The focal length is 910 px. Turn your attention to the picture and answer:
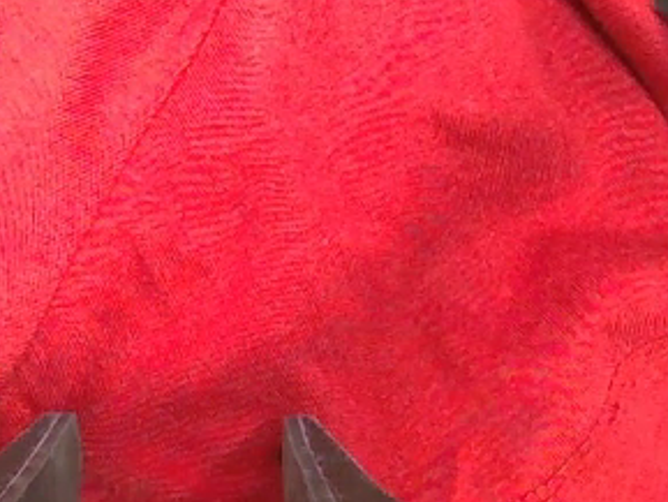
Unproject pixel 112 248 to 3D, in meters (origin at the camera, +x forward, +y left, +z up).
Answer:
(0.141, 0.035, 0.000)

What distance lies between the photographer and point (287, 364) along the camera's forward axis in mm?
157

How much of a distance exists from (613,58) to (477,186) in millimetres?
37

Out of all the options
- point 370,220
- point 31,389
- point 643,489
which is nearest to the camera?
point 31,389

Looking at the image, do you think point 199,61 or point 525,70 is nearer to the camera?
point 199,61

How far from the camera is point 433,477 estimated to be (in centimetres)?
17.2

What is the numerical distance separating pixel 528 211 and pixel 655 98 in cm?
3.2

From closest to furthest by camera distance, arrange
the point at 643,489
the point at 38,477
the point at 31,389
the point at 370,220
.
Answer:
the point at 38,477, the point at 31,389, the point at 370,220, the point at 643,489

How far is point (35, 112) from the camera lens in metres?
0.139

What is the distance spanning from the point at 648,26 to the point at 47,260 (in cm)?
11.4

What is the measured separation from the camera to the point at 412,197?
0.167 m

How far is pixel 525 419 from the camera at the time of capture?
17.7cm

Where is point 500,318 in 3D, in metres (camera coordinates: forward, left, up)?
(0.175, -0.031, -0.013)

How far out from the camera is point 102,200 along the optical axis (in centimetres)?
14.1

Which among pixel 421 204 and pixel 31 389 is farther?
pixel 421 204

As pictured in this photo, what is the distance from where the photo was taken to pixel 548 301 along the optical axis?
0.580 ft

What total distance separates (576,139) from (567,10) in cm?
2.4

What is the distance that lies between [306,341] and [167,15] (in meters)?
0.059

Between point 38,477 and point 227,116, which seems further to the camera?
point 227,116

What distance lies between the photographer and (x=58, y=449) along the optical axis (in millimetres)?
122

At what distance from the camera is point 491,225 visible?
0.576ft

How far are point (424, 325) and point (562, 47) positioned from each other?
5.8 centimetres

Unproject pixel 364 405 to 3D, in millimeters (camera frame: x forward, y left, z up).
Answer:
(165, -5, -28)
